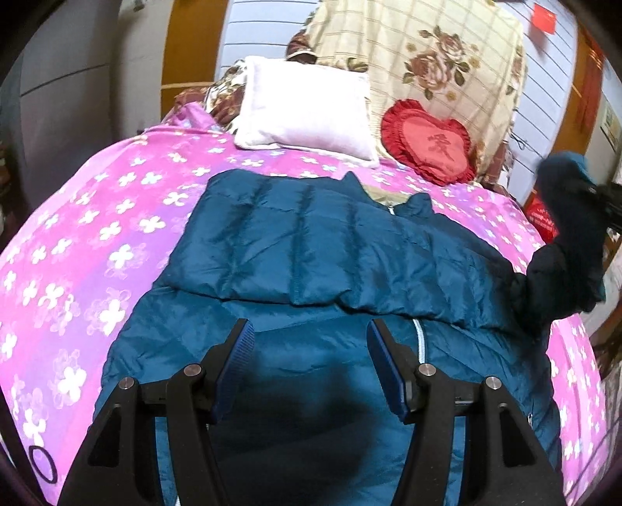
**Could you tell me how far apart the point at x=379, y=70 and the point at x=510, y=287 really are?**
82.9 cm

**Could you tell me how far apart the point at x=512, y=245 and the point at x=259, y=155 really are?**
72.8 cm

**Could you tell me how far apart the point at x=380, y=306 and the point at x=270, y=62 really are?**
77.7 cm

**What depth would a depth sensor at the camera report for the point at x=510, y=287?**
28.7 cm

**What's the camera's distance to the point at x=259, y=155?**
51.3 cm

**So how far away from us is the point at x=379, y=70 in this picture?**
64.6 cm

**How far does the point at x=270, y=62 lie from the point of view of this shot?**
55.9 cm

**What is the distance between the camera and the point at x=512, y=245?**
50.8 cm

